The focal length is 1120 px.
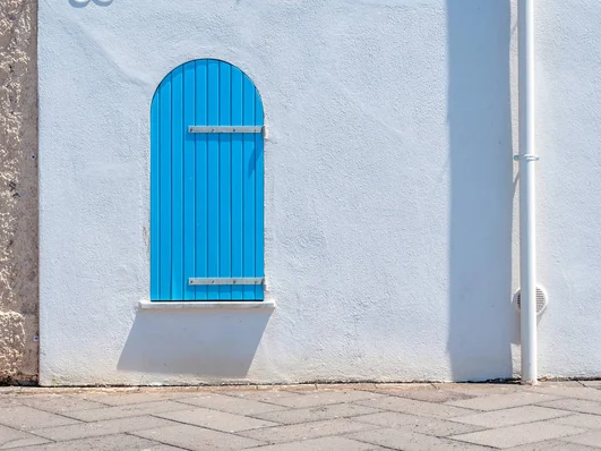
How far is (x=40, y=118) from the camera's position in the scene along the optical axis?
25.2 ft

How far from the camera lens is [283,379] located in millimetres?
7750

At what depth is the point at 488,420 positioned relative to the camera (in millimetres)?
6566

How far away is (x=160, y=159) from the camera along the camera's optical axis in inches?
302

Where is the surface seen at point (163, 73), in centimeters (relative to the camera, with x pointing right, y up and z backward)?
(-94, 105, -768)

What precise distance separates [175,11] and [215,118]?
792 mm

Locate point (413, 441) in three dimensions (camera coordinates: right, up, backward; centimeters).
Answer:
(61, -117, -605)

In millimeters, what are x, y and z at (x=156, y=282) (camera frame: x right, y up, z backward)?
(-989, -393, -7695)

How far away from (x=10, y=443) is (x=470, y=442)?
8.15ft

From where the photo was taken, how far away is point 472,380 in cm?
781

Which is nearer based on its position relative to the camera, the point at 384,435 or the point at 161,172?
the point at 384,435

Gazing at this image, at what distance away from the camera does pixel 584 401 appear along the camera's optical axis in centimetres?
714

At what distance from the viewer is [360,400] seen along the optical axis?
722 cm

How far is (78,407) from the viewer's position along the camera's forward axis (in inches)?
278

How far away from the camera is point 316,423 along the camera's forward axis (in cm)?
654

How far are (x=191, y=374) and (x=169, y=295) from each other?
0.57 meters

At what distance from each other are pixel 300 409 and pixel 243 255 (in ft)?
4.14

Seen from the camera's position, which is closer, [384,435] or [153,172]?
[384,435]

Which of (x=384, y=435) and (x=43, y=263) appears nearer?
(x=384, y=435)

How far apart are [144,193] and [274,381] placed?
62.2 inches

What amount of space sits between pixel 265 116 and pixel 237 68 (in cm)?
38
